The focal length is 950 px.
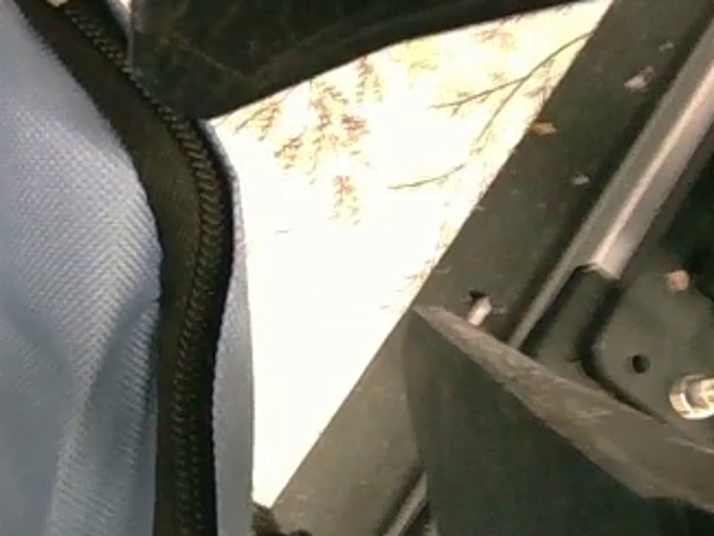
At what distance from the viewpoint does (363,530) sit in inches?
11.76

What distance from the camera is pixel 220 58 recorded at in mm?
103

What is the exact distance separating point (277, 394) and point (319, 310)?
2.9 cm

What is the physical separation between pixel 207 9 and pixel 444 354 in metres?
0.061

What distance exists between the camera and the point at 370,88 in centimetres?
31.3

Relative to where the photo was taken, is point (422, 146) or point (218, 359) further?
point (422, 146)

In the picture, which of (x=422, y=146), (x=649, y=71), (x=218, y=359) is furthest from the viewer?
(x=649, y=71)

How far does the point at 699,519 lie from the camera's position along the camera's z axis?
77 millimetres

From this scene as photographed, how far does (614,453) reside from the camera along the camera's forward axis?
0.095m

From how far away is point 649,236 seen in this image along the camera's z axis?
333 mm

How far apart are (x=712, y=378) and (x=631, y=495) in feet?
0.841

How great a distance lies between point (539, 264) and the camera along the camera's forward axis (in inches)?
13.51

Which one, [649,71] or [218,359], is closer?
[218,359]

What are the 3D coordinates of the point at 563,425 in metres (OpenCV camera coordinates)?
(0.020, 0.016, 0.102)

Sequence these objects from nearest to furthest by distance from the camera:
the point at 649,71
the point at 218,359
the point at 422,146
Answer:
the point at 218,359, the point at 422,146, the point at 649,71

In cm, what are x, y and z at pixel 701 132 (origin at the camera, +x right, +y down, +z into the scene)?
(11.6, -4.7, 35.1)

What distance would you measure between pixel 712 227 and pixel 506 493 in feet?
0.816

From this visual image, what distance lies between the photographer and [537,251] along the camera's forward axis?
34.4 centimetres

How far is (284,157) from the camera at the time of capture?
11.75 inches

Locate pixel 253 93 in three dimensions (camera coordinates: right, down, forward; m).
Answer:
(-0.012, -0.020, 0.107)

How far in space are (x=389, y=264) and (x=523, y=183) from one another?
0.230ft
